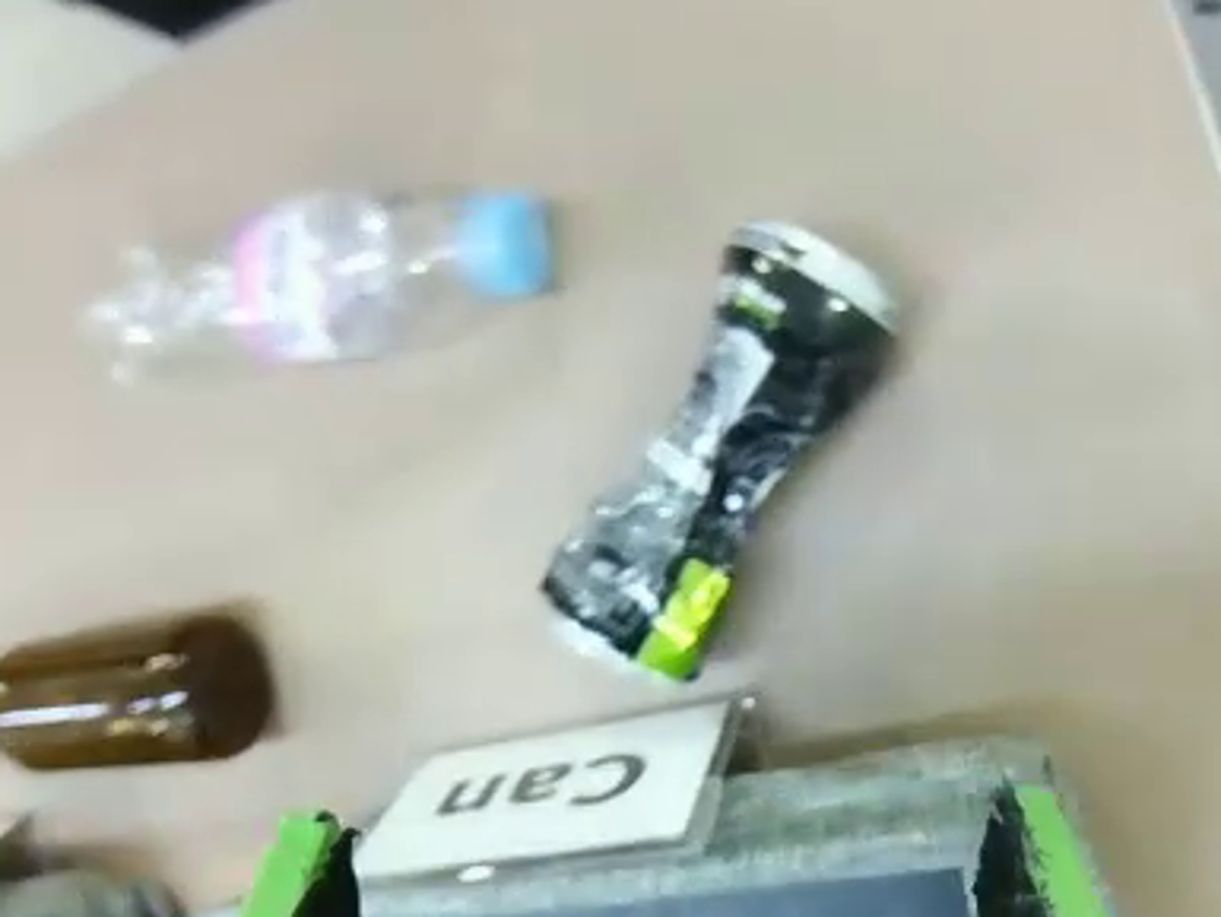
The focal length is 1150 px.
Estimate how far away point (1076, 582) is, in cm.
33.0
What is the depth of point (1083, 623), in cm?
33.0
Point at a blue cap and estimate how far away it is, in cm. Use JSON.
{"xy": [502, 223], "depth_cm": 33.8}
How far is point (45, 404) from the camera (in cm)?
44.7
